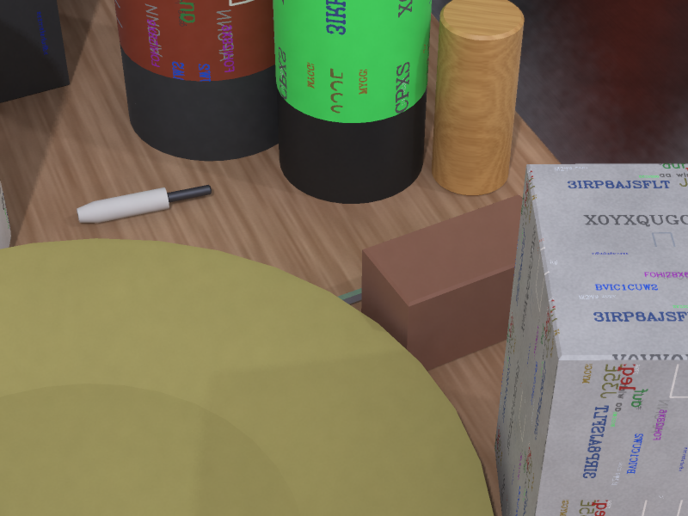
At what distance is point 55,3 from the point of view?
0.587 m

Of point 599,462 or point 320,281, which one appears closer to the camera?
point 599,462

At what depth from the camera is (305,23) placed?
50.5 centimetres

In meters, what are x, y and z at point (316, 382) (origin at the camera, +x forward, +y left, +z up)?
(0.465, 0.009, -0.042)

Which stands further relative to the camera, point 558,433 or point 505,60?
point 505,60

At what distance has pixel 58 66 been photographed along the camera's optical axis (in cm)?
60.7

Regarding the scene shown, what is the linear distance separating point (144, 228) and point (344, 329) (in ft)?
0.364

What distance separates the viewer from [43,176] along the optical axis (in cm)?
56.7

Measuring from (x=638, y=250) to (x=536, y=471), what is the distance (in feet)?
0.208

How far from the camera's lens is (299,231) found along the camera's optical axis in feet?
1.778

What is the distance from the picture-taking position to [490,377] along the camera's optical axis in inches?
19.06

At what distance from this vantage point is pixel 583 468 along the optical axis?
351 mm

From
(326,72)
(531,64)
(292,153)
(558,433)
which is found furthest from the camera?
(531,64)

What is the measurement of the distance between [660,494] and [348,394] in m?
0.129

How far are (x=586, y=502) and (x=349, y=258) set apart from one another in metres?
0.191

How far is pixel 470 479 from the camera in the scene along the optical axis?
0.423 m

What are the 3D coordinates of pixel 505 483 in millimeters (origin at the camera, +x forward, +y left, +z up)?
(430, -50, -70)

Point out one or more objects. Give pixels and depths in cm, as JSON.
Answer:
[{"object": "cylinder", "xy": [476, 95], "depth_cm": 52.4}]
